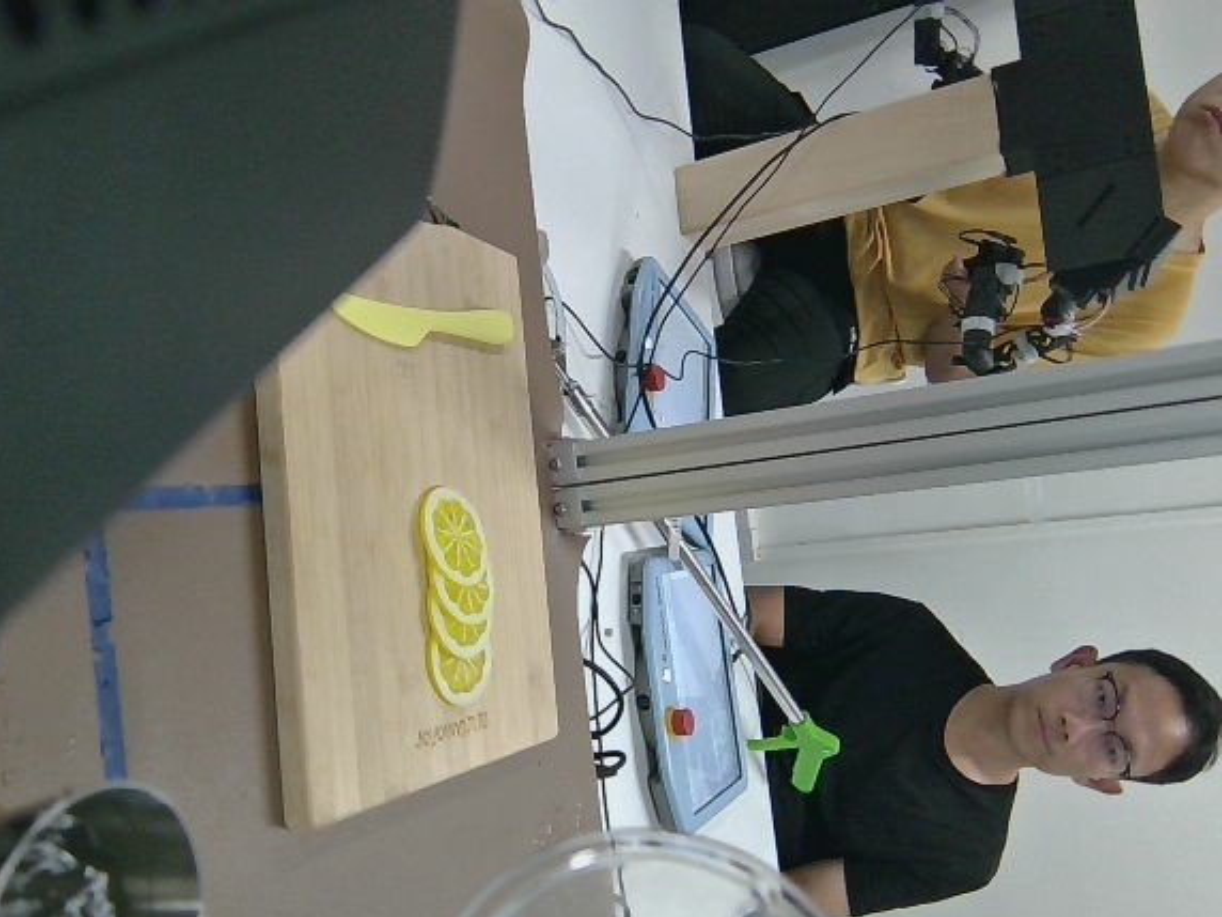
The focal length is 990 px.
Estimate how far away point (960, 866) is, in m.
1.436
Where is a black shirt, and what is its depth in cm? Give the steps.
Location: (872, 663)
Endpoints: (888, 597), (894, 907)
Size in pixels = sqrt((894 - 888)^2 + (907 - 597)^2) = 310 px
Real size ≈ 45.9 cm
Distance = focal length * real size / size in pixels = 990 * 45.9 / 310 = 146.6 cm
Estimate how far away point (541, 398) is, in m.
0.713
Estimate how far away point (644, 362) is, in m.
1.080
